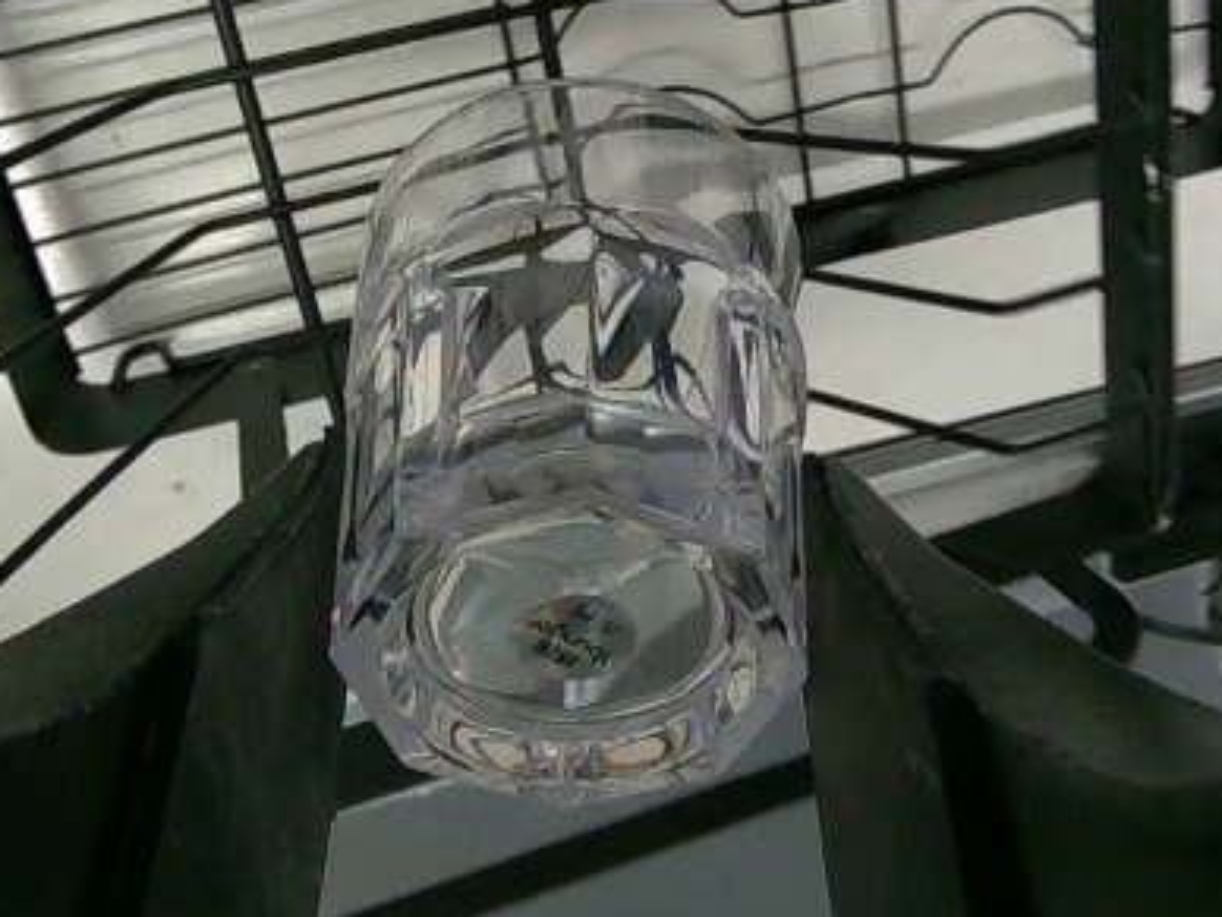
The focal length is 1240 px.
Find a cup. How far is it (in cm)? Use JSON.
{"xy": [581, 379], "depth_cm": 12.4}
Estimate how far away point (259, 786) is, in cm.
10.2
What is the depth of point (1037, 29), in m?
0.437
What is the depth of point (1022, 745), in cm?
6.3
